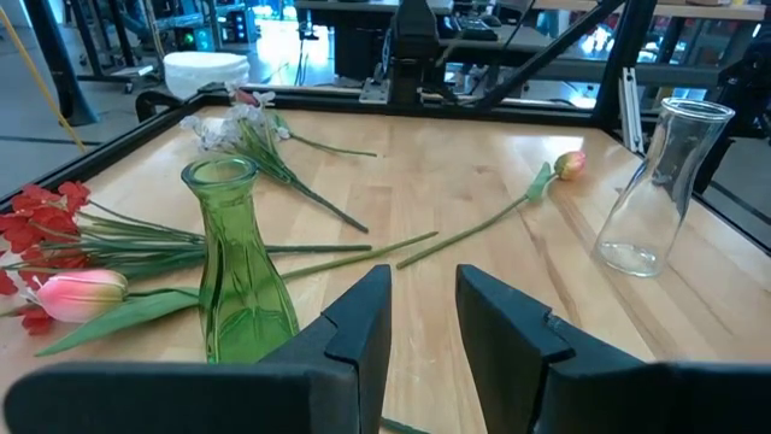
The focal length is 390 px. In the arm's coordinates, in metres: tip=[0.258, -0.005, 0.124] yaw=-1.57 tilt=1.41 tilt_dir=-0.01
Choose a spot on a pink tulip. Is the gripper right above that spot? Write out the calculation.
Pink tulip: pixel (77, 293)
Spot straight below the gripper: below the image
Gap right in the image ≈ -0.204 m
Gap up in the image ≈ 0.105 m
Image right, in the arm's axes = (cos(yaw), sin(yaw)) = (cos(-1.57), sin(-1.57)) = (0.001, -1.000)
Image up, in the arm's axes = (-sin(yaw), cos(yaw)) = (1.000, 0.001)
Move = gap right * image right + gap up * image up = -0.204 * (0.001, -1.000) + 0.105 * (1.000, 0.001) = (0.105, 0.204) m
Target = tip + move = (0.258, -0.005) + (0.105, 0.204) = (0.363, 0.199) m
Length of the move = sqrt(0.105^2 + 0.204^2) = 0.229 m
Lined up (within 0.02 m)? 0.229 >= 0.02, so no
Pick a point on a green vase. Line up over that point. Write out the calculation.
Green vase: pixel (235, 265)
Spot straight below the gripper: below the image
Gap right in the image ≈ -0.090 m
Gap up in the image ≈ 0.084 m
Image right, in the arm's axes = (cos(yaw), sin(yaw)) = (cos(-1.57), sin(-1.57)) = (0.001, -1.000)
Image up, in the arm's axes = (-sin(yaw), cos(yaw)) = (1.000, 0.001)
Move = gap right * image right + gap up * image up = -0.090 * (0.001, -1.000) + 0.084 * (1.000, 0.001) = (0.084, 0.090) m
Target = tip + move = (0.258, -0.005) + (0.084, 0.090) = (0.342, 0.085) m
Length of the move = sqrt(0.084^2 + 0.090^2) = 0.123 m
Lined up before moving (within 0.02 m)? 0.123 >= 0.02, so no
